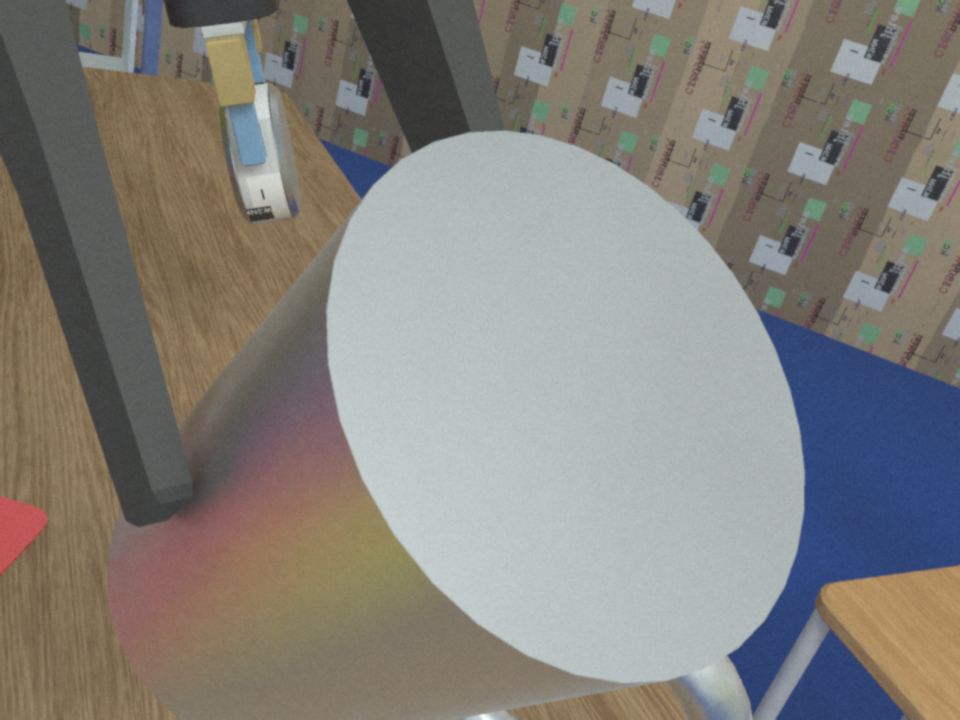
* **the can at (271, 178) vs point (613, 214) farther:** the can at (271, 178)
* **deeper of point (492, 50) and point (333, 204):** point (492, 50)
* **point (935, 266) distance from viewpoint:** 121in
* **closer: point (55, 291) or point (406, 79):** point (55, 291)
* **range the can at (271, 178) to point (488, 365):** 19in
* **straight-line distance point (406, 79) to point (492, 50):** 131in
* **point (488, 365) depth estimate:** 4in
